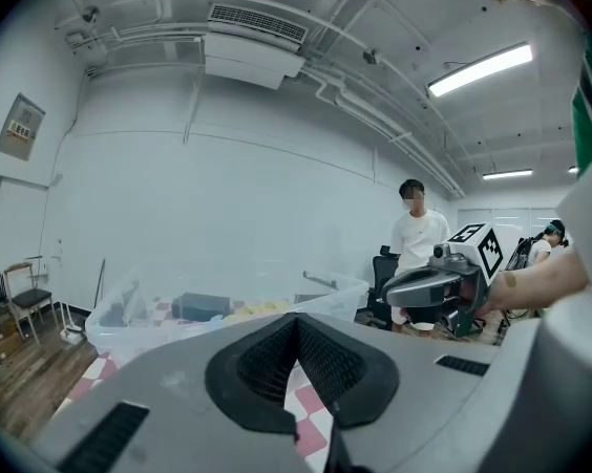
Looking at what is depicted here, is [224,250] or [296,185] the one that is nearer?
[224,250]

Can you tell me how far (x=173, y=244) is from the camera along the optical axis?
4.329ft

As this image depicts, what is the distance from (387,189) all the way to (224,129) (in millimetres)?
2599

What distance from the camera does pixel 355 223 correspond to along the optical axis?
85.54 inches

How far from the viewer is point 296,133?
177.9 cm

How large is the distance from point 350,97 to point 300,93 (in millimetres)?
768

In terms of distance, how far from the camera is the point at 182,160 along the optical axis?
1299mm

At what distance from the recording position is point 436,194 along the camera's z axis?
338.9 centimetres

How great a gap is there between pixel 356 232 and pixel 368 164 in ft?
3.74

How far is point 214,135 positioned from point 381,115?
2.00 metres

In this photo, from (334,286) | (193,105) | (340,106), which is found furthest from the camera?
(340,106)

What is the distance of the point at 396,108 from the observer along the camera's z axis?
177.4 cm

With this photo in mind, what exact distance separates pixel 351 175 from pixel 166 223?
2.34 metres

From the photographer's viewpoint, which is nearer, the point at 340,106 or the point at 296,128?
the point at 340,106

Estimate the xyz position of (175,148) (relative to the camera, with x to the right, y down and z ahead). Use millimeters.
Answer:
(-1220, -904, 1257)

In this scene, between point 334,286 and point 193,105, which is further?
point 193,105

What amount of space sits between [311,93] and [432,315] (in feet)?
8.90

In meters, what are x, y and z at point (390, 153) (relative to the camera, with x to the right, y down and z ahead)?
(1.777, -1.549, 2.519)

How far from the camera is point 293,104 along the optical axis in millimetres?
1733

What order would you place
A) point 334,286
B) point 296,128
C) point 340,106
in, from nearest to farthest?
point 334,286, point 340,106, point 296,128

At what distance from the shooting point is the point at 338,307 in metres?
0.36

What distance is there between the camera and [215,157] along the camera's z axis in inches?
56.48

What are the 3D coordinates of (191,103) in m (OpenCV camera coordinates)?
(-1.139, -1.473, 1.236)
